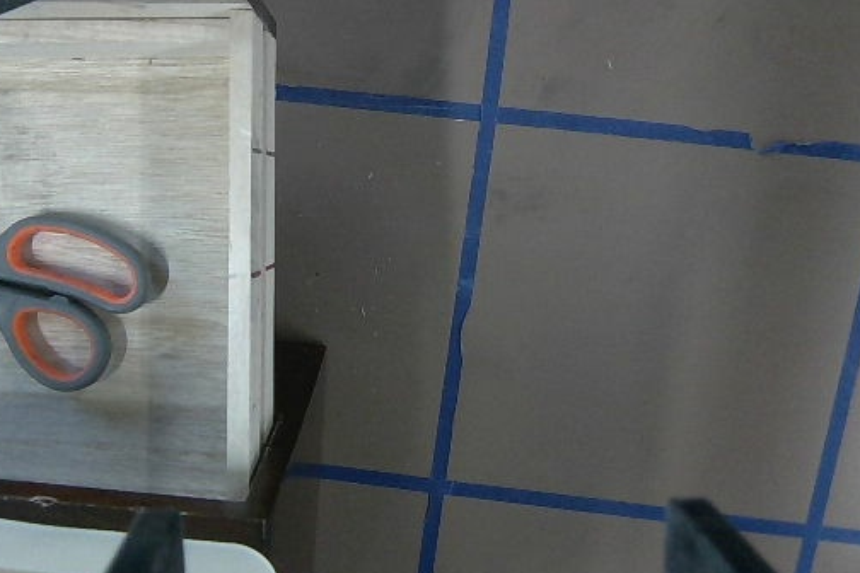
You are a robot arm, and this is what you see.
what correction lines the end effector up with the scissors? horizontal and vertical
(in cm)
Shift it 16.2cm to the left and 1.4cm up.

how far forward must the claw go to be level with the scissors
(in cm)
20.9cm ahead.

